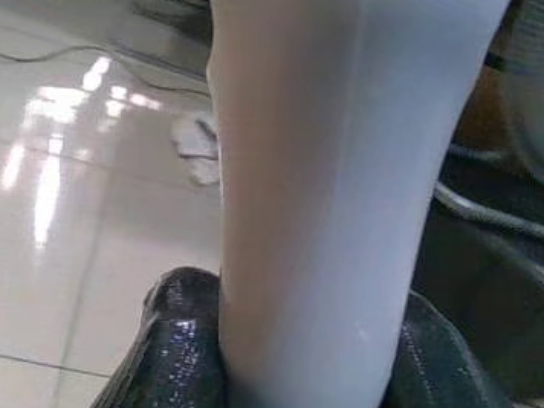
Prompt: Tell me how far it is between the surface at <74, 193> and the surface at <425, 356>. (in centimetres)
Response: 114.2

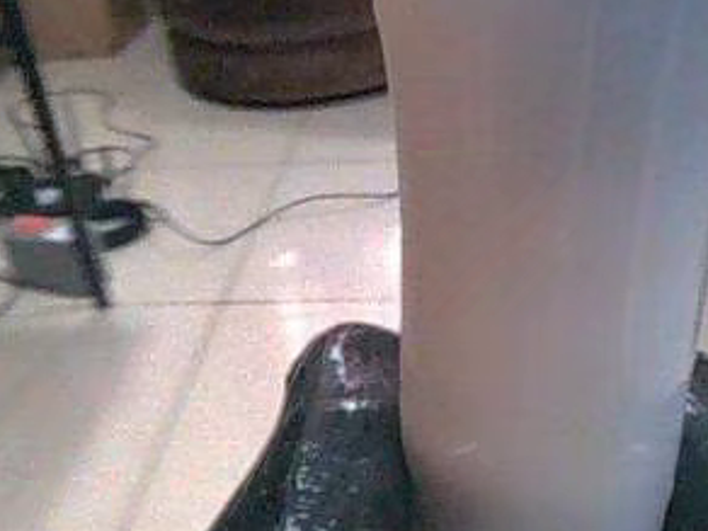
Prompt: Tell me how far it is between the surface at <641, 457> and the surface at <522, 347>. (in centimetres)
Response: 1.3

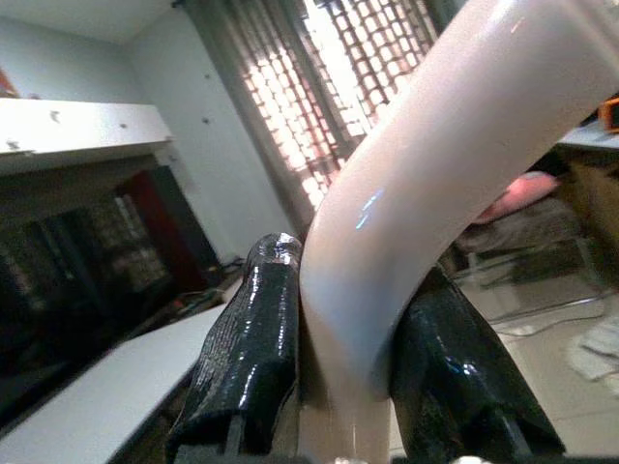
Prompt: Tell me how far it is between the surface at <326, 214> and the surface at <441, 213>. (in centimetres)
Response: 2.0

